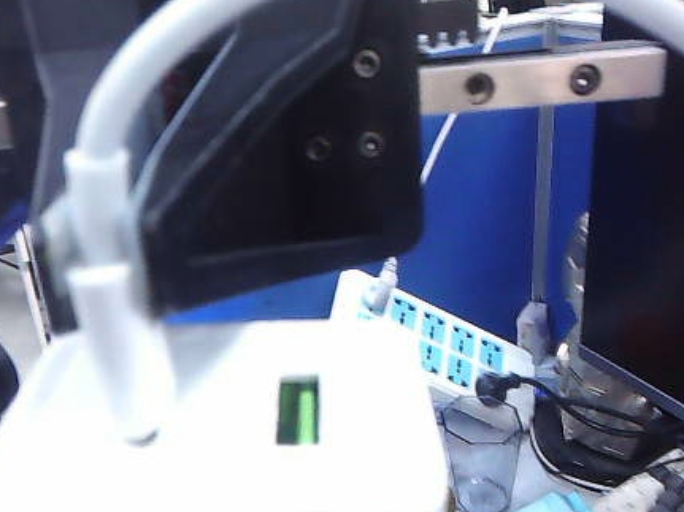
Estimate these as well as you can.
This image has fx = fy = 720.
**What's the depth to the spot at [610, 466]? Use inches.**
30.7 inches, roughly.

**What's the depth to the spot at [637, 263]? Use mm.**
Maybe 618 millimeters.

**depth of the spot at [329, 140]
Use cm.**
The depth is 14.0 centimeters.

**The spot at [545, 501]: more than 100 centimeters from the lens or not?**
no

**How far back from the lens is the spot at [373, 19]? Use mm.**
I'd estimate 129 millimeters.

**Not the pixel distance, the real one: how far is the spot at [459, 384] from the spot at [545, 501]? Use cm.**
That's roughly 15.3 centimeters.

